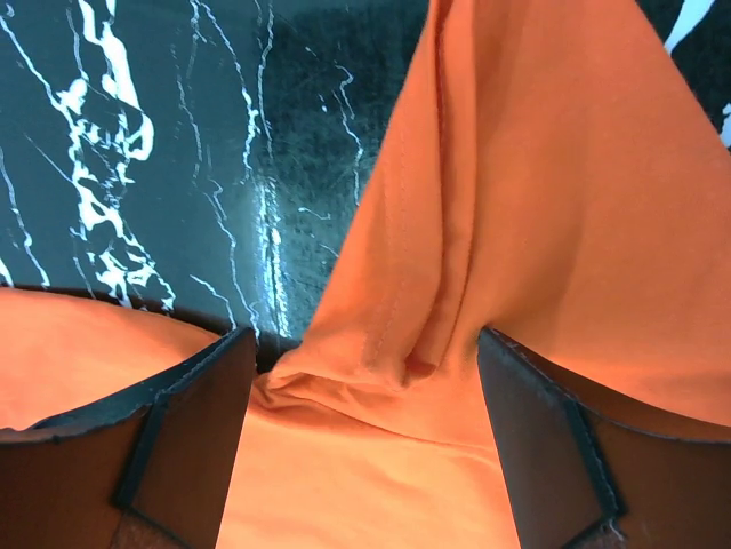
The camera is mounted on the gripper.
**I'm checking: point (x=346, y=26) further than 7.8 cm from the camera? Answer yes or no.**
Yes.

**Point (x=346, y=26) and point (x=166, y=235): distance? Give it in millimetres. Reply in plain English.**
From point (x=346, y=26) to point (x=166, y=235) it is 120 mm.

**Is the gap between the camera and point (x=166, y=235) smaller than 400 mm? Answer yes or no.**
Yes.

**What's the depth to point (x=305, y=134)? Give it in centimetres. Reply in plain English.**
The distance from the camera to point (x=305, y=134) is 15.7 cm.

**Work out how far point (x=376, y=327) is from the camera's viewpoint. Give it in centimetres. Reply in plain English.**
Measured from the camera, point (x=376, y=327) is 15.0 cm away.

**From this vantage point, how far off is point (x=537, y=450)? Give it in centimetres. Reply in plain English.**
Point (x=537, y=450) is at a depth of 9.7 cm.

